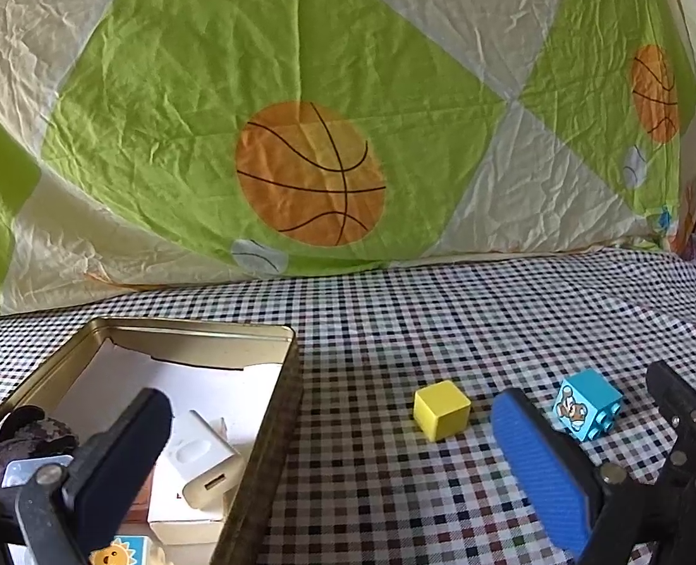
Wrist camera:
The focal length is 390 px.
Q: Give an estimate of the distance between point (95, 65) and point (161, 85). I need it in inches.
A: 3.3 inches
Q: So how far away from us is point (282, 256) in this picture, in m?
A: 0.437 meters
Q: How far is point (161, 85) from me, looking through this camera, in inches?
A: 12.4 inches
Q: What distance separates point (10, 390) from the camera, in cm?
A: 26.3 centimeters
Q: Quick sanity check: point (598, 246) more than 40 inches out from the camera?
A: no
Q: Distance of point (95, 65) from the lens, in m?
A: 0.288 meters
